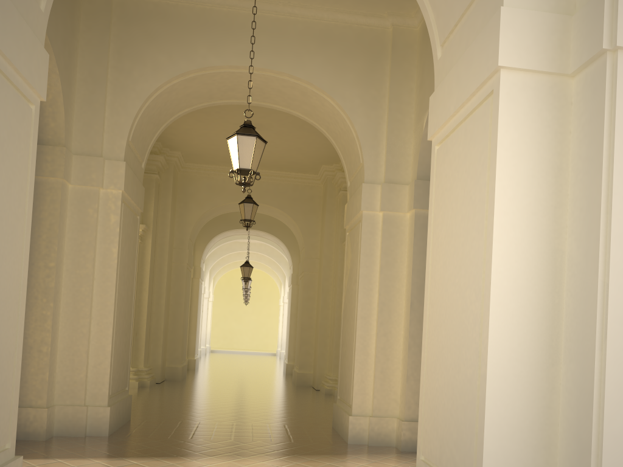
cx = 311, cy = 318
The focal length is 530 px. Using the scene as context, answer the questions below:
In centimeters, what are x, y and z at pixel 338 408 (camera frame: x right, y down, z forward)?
(46, 152, 902)

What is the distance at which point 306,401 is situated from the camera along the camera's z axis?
12985 millimetres

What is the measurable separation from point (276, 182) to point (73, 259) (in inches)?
390

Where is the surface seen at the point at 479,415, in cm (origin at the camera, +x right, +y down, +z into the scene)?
(119, 69, 377)

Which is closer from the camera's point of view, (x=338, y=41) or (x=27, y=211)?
(x=27, y=211)

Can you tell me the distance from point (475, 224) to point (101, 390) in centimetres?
589

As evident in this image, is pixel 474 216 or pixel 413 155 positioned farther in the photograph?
pixel 413 155

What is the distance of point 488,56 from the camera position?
12.7 feet

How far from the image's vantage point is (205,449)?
716cm

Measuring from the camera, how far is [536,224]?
376cm

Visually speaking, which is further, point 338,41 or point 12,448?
point 338,41

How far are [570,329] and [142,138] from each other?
726cm

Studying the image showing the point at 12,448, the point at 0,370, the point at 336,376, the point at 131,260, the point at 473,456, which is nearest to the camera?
the point at 473,456

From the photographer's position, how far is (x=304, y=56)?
8.17m

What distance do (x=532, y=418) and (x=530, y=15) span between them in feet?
9.30

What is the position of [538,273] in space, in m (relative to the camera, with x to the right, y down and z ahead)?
(1.60, -0.31, 3.76)

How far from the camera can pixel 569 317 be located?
3706 millimetres

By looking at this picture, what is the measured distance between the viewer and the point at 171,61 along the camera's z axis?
26.0 feet

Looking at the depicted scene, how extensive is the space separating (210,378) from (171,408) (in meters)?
6.96

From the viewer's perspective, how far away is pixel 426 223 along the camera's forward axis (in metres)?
7.93

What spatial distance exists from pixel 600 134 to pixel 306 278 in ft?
43.8

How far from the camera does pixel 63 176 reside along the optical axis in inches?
286

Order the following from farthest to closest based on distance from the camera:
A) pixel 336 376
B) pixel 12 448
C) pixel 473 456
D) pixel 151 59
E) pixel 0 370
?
pixel 336 376 > pixel 151 59 > pixel 12 448 > pixel 0 370 > pixel 473 456
